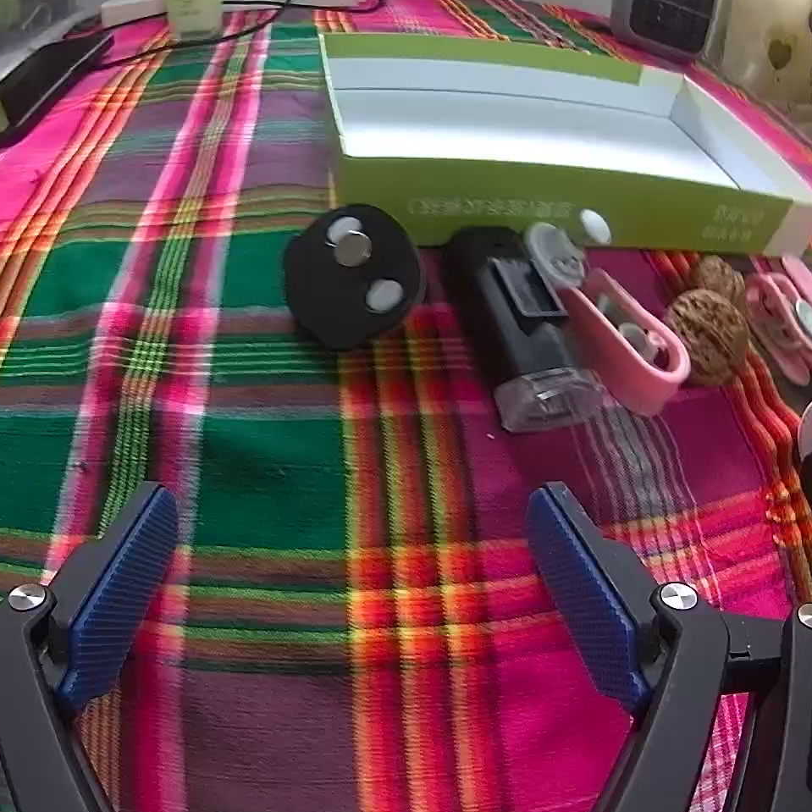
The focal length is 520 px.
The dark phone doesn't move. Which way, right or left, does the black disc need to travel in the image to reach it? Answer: left
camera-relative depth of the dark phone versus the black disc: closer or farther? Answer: farther
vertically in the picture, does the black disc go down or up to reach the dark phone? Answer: up
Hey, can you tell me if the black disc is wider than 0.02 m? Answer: yes
